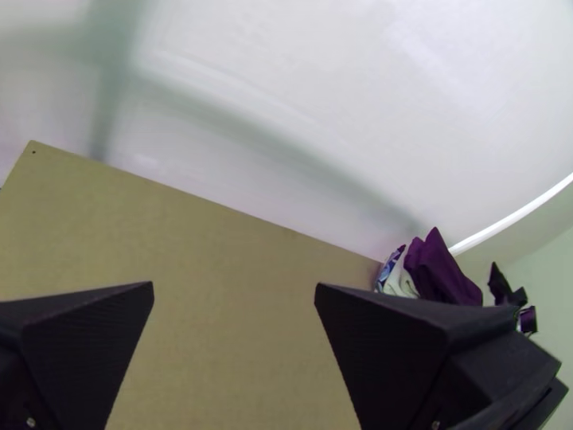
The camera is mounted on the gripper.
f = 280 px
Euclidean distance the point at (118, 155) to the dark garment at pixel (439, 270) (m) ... 0.862
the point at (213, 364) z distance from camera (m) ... 0.389
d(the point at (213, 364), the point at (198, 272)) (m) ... 0.163
